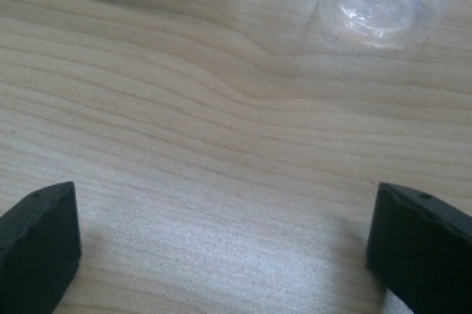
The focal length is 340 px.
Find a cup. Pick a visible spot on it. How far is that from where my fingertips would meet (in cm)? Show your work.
Where the fingertips would meet: pixel (220, 205), depth ≈ 11.2 cm
Cup: pixel (385, 19), depth ≈ 14.8 cm
Ahead = object depth − fingertip depth = 14.8 − 11.2 = 3.6 cm
Right of the fingertips ≈ 7.5 cm
Down from the fingertips ≈ -7.8 cm
Distance = √(ahead² + right² + down²) = √(3.6² + 7.5² + (-7.8)²) = 11.4 cm
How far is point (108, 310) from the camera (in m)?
0.09
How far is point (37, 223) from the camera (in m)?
0.07
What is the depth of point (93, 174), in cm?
11.4
